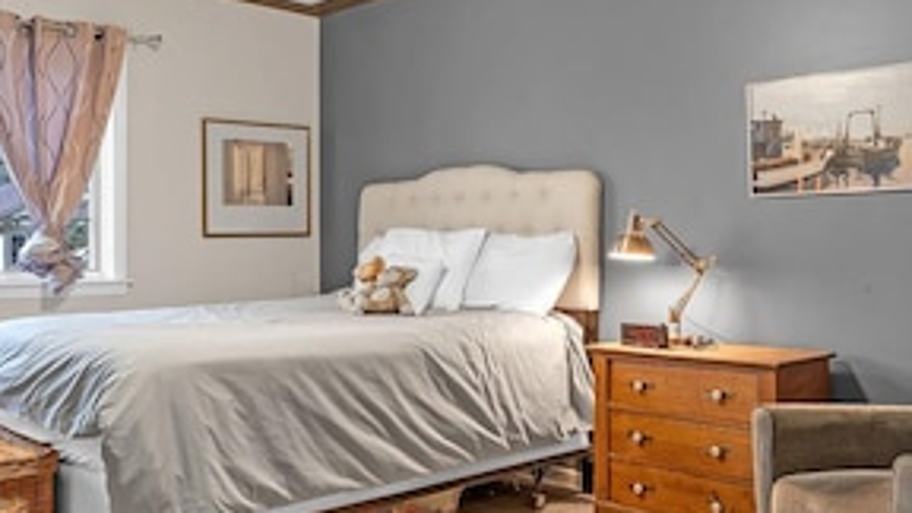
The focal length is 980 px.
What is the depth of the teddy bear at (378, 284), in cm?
443.8
